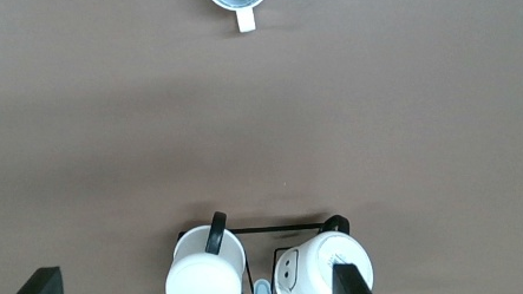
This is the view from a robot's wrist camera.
Operator: how far the cup seen at (203, 285) from gripper fingers
(in centimeters)
Robot: 41
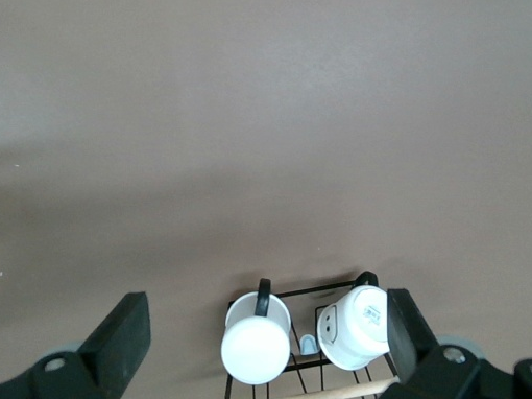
Operator: how far the cup seen at (255, 344) from gripper fingers
(in centimeters)
Robot: 42
